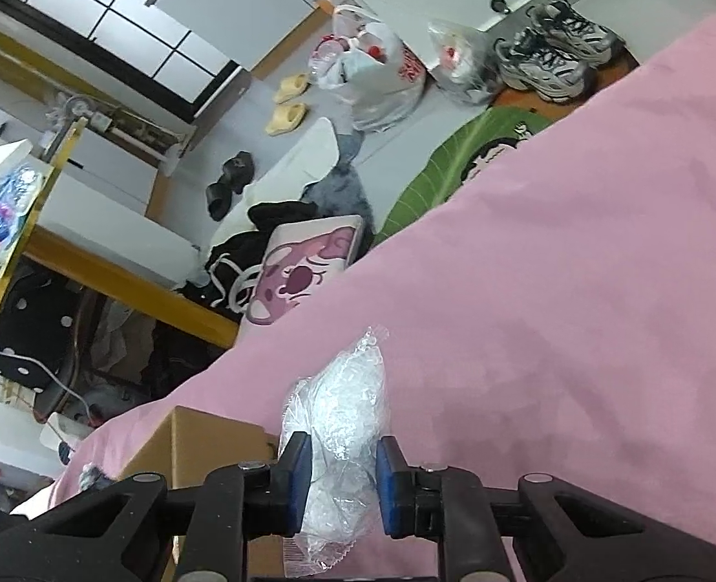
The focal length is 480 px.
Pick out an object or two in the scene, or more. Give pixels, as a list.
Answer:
- clear plastic packet (341, 413)

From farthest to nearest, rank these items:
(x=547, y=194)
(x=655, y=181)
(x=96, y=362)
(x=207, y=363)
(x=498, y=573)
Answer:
(x=96, y=362), (x=207, y=363), (x=547, y=194), (x=655, y=181), (x=498, y=573)

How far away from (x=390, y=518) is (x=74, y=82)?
3.258 meters

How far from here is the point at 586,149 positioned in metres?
0.269

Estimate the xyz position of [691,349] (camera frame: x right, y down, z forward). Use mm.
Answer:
(155, 24, 183)

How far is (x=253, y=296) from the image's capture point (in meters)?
1.143

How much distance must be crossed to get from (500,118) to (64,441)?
1401mm

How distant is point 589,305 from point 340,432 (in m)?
0.164

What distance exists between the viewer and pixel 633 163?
0.790ft

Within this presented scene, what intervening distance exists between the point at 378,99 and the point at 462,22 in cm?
30.5

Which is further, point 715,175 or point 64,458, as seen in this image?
point 64,458

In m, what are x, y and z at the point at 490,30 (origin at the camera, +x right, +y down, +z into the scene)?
(0.318, -0.631, 1.008)

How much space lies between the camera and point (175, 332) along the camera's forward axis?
128.1cm

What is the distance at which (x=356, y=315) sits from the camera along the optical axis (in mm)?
359

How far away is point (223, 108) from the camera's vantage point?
256.6cm

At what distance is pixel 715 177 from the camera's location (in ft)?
0.651

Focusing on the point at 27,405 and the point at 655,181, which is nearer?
the point at 655,181

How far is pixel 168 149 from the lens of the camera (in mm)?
2840
